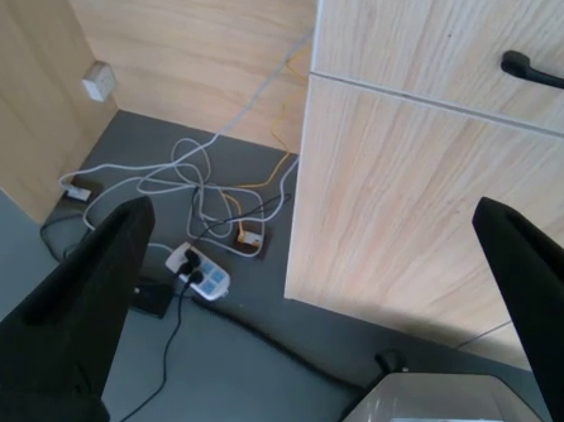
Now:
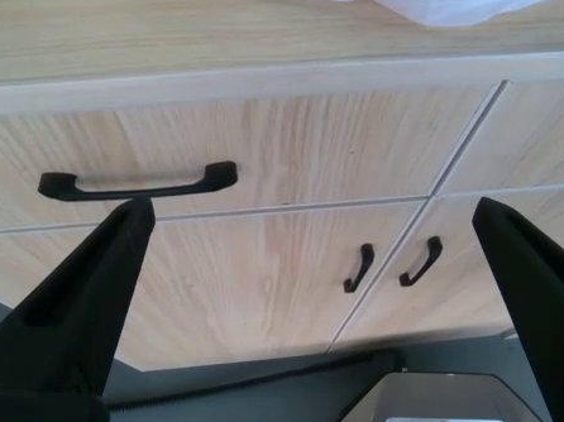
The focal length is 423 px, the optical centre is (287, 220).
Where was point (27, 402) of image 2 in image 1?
on the gripper
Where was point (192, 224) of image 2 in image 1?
[548, 143]
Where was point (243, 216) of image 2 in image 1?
out of view
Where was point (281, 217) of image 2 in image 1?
out of view
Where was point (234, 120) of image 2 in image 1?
out of view
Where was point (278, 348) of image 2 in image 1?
[424, 321]
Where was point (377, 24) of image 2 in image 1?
out of view
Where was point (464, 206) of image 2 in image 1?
out of view
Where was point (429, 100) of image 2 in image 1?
out of view
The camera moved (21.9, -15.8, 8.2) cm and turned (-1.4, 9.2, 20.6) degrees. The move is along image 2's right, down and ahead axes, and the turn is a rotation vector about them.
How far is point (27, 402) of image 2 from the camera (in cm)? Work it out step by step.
Same point in image 1: it moves with the camera, so can't triangulate
Estimated depth ≈ 6.6 cm
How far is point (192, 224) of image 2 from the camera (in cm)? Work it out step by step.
Same point in image 1: (548, 143)
Lens distortion: small
Corrected for the turn = (548, 143) rotated by (1.4, -9.2, -20.6) degrees = (423, 69)
Shift in x = 423 - 192 = 231 px
Pixels from centre = 423 - 287 = 136 px
Depth = (focal length * move right - pixels from centre * move ahead) / shift = (423 * 21.9 - 136 * 8.2) / 231 = (9263.7 - 1115.2) / 231 = 8148.5 / 231 = 35.3 cm
